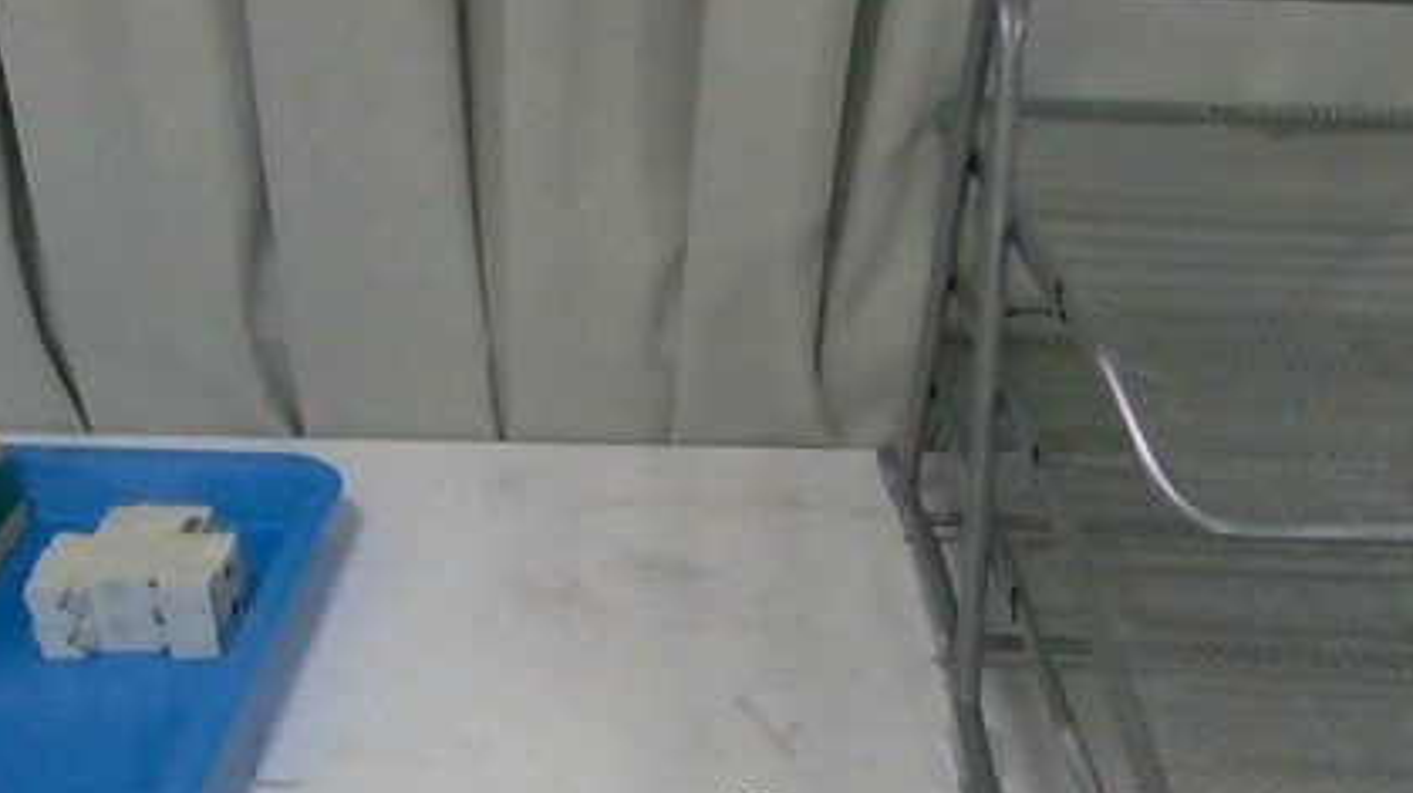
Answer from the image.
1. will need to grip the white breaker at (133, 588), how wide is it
around 3.3 inches
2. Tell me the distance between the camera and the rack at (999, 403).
around 18.9 inches
